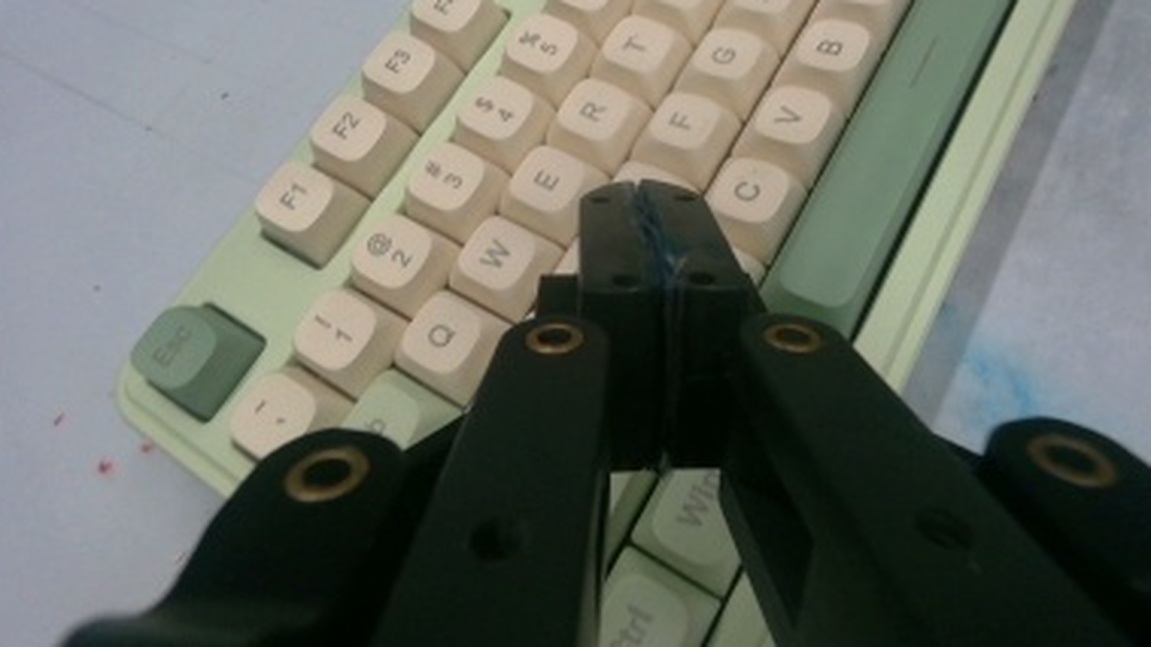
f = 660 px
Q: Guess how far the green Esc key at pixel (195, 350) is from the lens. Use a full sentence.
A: The camera is separated from the green Esc key at pixel (195, 350) by 128 millimetres.
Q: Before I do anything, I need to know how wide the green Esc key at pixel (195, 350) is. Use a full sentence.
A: The estimated width of the green Esc key at pixel (195, 350) is 19 millimetres.
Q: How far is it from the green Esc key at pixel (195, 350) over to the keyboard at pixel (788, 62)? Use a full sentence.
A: distance from the green Esc key at pixel (195, 350) to the keyboard at pixel (788, 62) is roughly 133 millimetres
